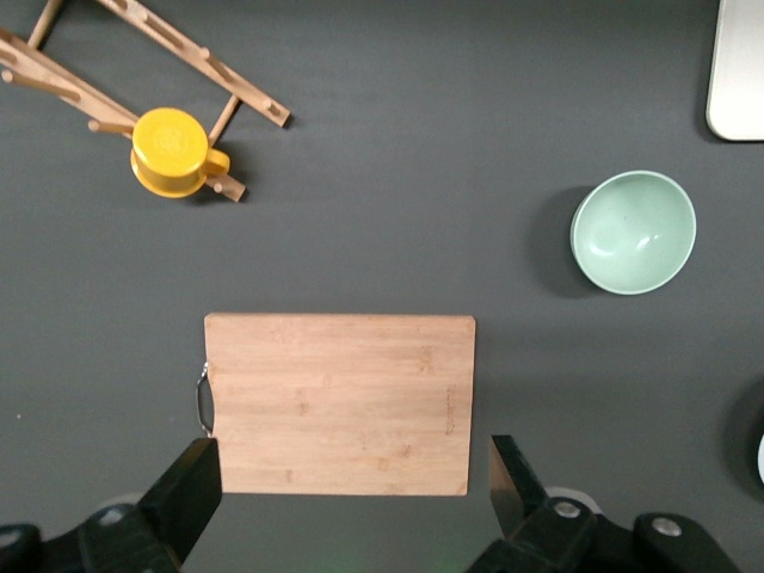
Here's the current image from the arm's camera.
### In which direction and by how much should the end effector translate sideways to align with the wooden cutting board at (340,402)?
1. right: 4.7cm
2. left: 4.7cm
2

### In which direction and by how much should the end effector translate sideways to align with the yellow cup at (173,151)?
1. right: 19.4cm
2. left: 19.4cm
2

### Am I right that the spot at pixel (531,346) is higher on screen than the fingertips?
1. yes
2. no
1

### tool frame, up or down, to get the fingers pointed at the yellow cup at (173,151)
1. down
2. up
2

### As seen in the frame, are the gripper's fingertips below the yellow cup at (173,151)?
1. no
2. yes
2

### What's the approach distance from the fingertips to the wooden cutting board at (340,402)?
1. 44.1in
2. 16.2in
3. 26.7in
2

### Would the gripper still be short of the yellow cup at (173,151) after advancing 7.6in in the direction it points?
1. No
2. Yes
2

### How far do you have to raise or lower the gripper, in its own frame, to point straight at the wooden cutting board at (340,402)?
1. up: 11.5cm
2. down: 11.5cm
2

